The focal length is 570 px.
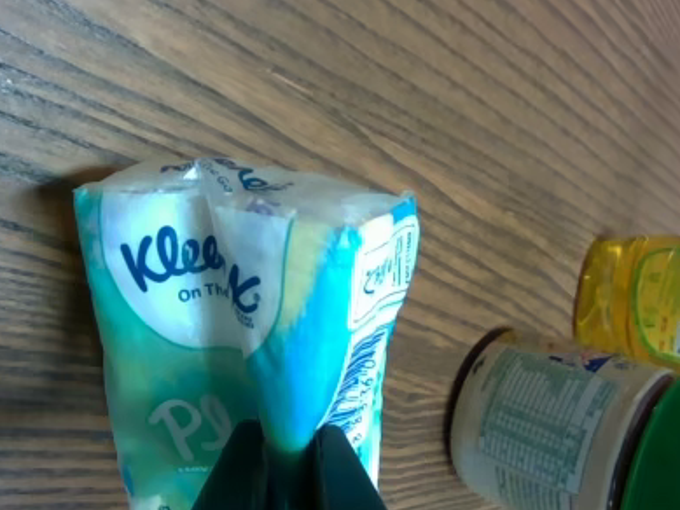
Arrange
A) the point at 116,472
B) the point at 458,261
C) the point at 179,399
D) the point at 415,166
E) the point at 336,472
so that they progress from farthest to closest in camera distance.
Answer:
1. the point at 458,261
2. the point at 415,166
3. the point at 116,472
4. the point at 179,399
5. the point at 336,472

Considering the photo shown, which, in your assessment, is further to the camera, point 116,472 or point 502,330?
point 502,330

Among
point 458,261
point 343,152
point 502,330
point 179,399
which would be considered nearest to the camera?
point 179,399

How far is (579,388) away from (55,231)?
0.163 meters

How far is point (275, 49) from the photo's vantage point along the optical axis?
0.135m

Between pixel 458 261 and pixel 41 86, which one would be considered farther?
pixel 458 261

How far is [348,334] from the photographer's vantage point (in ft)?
0.276

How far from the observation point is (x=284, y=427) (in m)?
0.081

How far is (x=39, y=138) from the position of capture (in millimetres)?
101

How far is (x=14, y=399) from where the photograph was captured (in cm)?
10.6

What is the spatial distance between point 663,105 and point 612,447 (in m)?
0.220

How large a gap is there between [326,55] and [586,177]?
0.166 metres

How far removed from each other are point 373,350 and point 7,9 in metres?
0.086

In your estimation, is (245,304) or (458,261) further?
(458,261)

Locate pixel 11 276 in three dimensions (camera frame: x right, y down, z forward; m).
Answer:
(-0.061, 0.004, 0.102)

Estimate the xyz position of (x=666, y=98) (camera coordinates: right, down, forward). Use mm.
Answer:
(178, -85, 315)

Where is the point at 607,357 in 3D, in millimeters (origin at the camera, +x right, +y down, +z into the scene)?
(92, 35, 200)

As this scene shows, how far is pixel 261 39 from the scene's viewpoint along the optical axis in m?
0.131

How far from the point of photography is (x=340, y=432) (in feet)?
0.285

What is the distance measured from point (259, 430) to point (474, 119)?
0.143 meters

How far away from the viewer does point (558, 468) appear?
0.595 ft

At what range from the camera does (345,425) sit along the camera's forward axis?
0.093 metres
